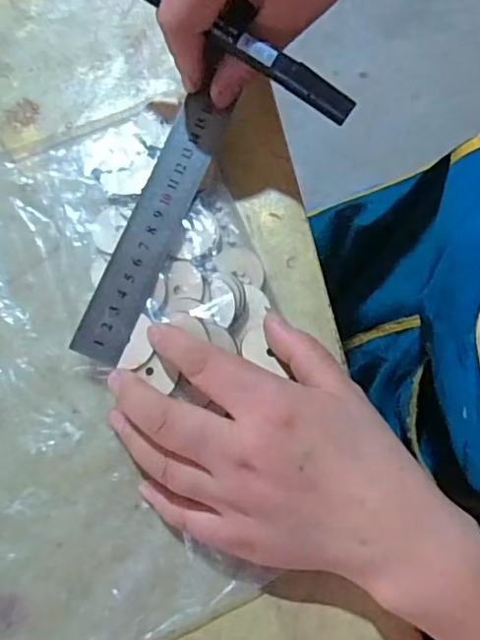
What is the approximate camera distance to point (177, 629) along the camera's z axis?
29.7 centimetres

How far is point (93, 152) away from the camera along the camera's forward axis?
0.354 m

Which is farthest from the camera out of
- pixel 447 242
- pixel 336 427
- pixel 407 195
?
pixel 407 195

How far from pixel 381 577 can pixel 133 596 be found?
13.0 cm

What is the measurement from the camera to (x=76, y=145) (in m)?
0.357

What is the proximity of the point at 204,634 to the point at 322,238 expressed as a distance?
13.39 inches

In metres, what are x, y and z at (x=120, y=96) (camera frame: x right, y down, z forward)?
(-0.077, -0.145, 0.366)

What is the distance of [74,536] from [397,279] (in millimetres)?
281

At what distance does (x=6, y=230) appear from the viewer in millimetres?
345

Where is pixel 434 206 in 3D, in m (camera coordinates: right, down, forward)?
(0.158, -0.092, 0.465)

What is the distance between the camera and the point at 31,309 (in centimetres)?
33.4

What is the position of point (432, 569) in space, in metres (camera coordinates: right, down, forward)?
(0.085, 0.111, 0.255)

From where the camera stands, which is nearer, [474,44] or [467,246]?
[467,246]

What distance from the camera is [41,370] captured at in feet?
1.075

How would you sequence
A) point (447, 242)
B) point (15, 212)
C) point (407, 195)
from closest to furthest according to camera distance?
1. point (447, 242)
2. point (15, 212)
3. point (407, 195)

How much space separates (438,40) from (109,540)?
1204mm

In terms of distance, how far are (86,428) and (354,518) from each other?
0.507 feet

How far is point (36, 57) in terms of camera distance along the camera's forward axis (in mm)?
374

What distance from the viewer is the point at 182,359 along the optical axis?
0.946 feet

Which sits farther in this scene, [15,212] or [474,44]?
[474,44]

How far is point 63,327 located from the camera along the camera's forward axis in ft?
1.089

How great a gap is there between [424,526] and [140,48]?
0.333m
